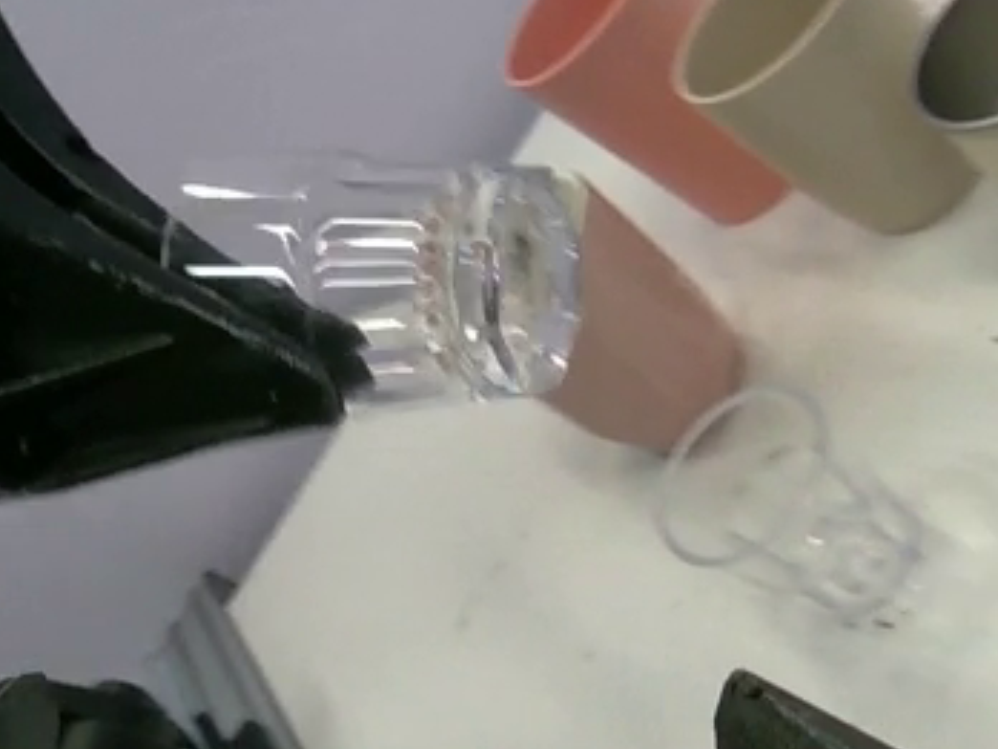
To slide the tan cup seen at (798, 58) horizontally in the image until it touches the salmon-pink tumbler, which way does the tan cup move, left or right? Answer: Left.
Relative to the tan cup, is a leftward gripper move in the camera view a move away from or toward it? Answer: Away from.
